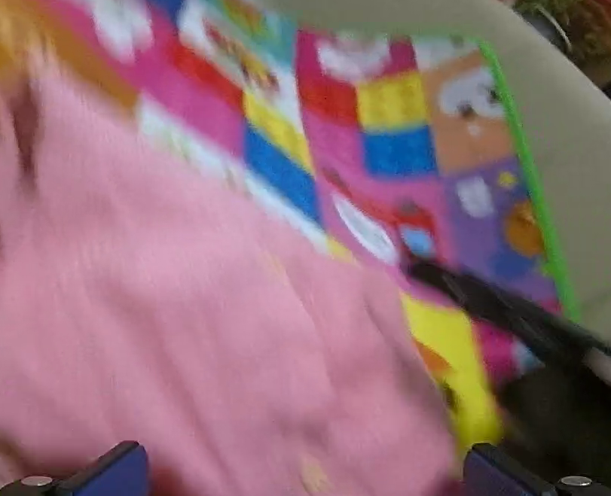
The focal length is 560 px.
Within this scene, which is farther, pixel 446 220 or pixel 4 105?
pixel 446 220

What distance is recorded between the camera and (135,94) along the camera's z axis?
38.1cm

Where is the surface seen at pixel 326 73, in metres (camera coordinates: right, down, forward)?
(0.031, -0.265, 0.819)

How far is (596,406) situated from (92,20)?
0.443 m

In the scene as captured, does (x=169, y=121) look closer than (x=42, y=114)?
No

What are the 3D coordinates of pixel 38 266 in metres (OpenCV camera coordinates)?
(-0.095, 0.005, 0.184)

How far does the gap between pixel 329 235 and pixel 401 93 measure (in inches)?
14.46

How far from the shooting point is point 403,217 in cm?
64.1

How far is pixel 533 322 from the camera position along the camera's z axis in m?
0.292

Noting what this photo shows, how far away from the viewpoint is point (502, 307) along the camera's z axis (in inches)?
11.76

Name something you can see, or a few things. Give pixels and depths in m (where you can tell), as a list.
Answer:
- bright patchwork play mat [379, 119]: 0.752 m
- beige padded wall [605, 171]: 0.566 m
- pink garment [183, 314]

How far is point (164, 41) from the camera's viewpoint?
0.495 metres

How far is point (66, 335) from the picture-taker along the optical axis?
0.174m

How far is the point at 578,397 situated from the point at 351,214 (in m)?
0.315

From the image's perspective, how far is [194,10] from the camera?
655 millimetres

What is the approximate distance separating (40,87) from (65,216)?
0.072m

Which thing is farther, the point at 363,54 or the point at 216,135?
the point at 363,54

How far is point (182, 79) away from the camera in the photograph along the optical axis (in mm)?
467
